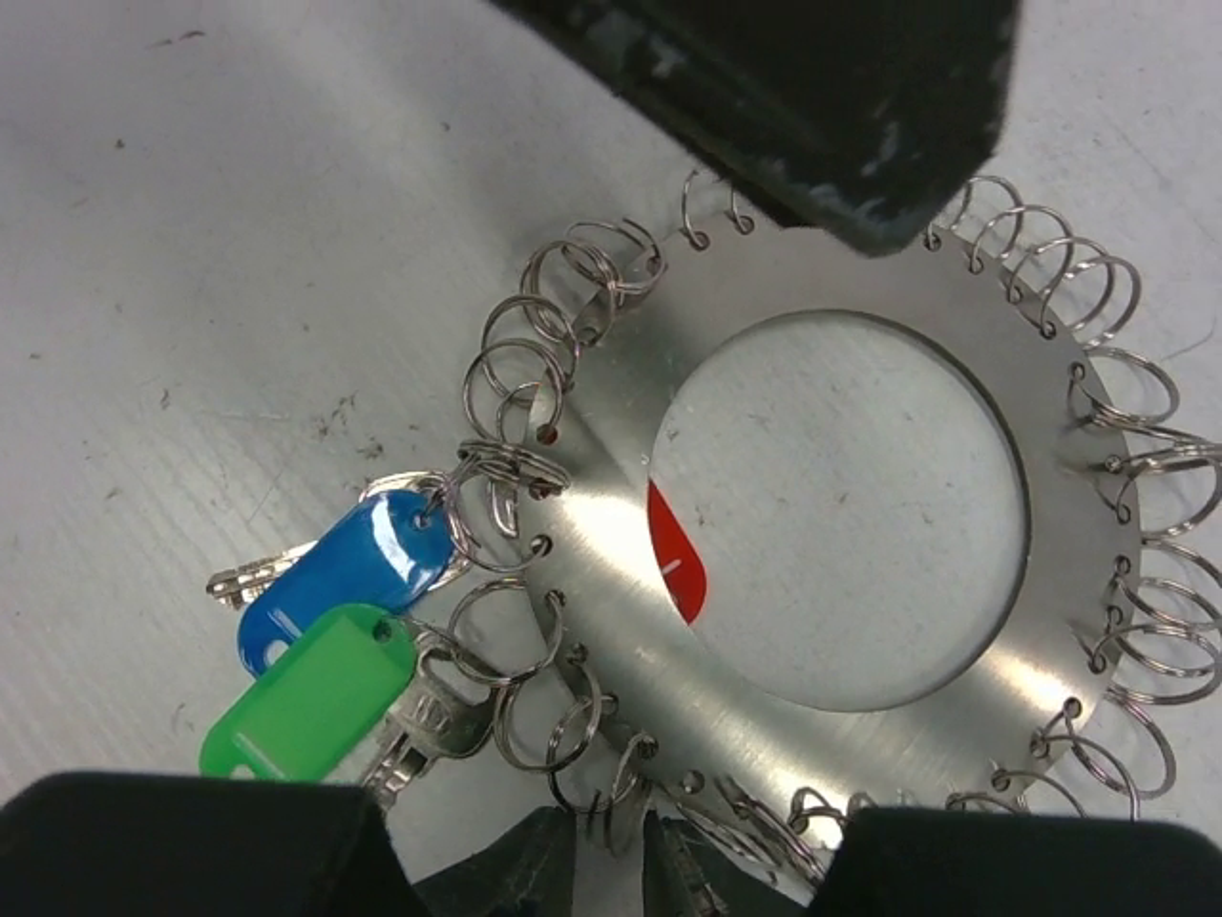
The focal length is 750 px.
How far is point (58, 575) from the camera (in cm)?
14.4
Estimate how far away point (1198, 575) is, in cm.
15.7
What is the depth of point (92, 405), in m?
0.147
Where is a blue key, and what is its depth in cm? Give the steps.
Pixel: (384, 553)
Edges: (255, 674), (425, 517)
Span in pixels = sqrt((425 - 255)^2 + (674 - 517)^2) = 231 px
True span: about 4.0 cm
Distance from the camera = focal length * true span / span in pixels = 750 * 4.0 / 231 = 13.0 cm
